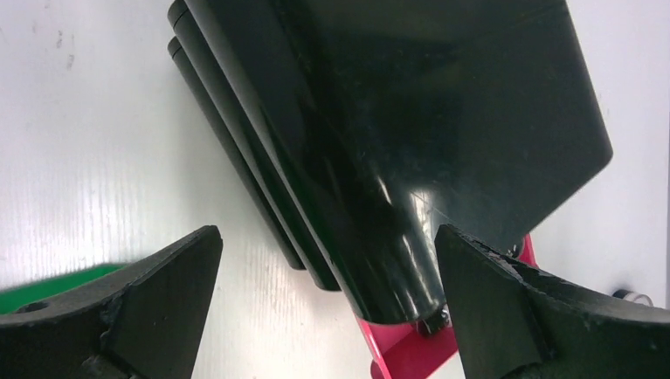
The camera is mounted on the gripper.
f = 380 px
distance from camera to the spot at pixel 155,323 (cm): 9.3
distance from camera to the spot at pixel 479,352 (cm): 10.7
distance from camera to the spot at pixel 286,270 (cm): 33.4
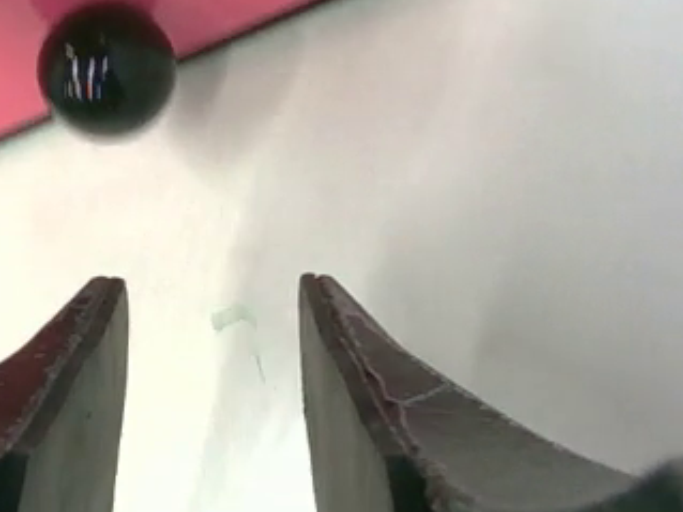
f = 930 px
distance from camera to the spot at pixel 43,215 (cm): 23.2
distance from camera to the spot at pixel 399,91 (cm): 20.6
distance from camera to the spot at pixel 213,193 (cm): 21.7
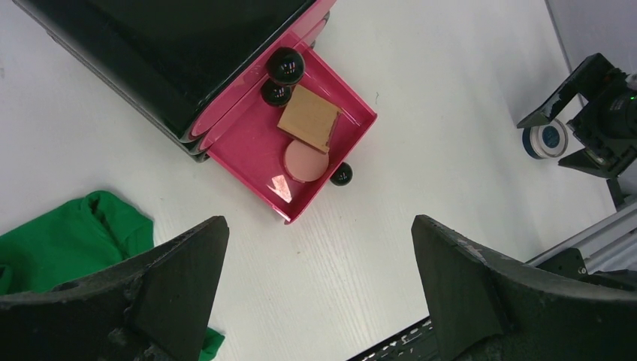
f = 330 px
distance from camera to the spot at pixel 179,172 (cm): 37.1
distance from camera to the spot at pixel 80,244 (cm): 32.7
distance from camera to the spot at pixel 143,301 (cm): 7.8
